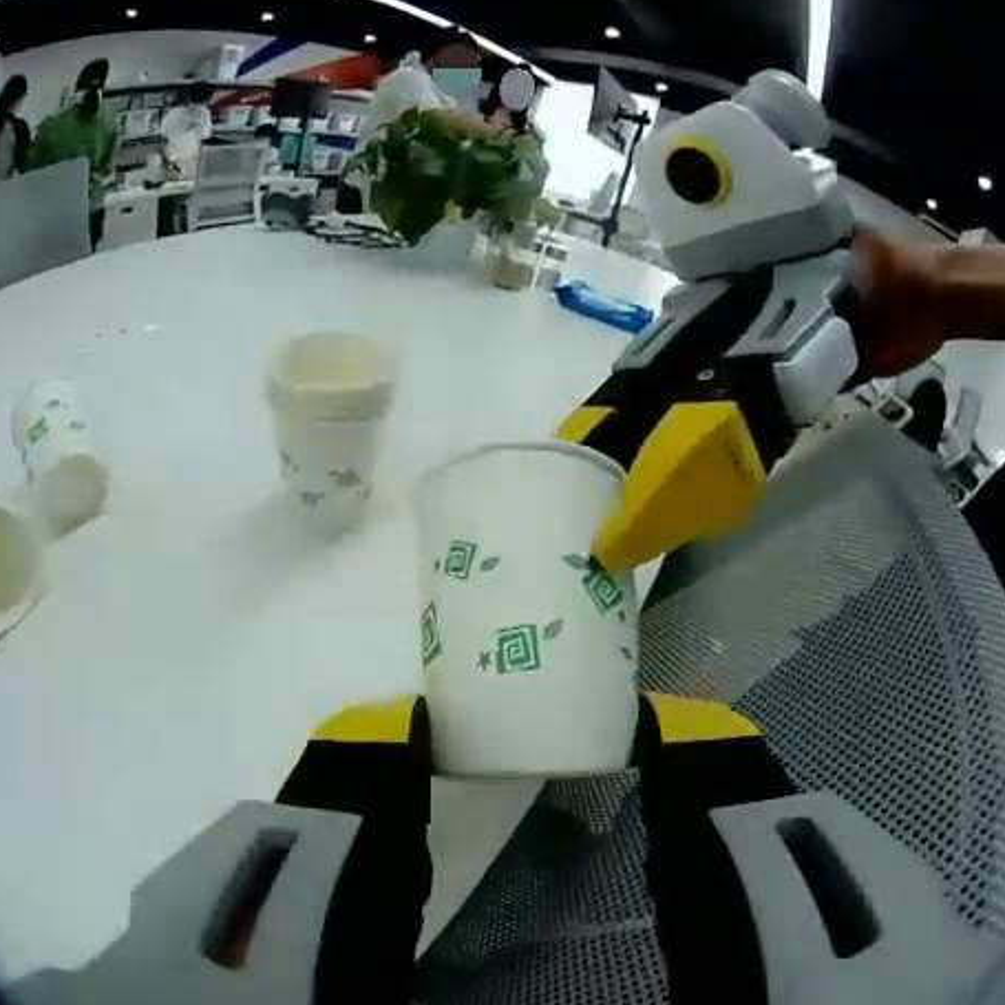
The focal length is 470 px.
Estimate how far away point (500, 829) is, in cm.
15.6
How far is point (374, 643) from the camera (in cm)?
21.3
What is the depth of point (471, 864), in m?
0.141
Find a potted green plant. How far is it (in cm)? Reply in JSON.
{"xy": [434, 171], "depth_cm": 61.5}
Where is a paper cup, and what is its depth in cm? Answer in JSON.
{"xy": [526, 623], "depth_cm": 10.3}
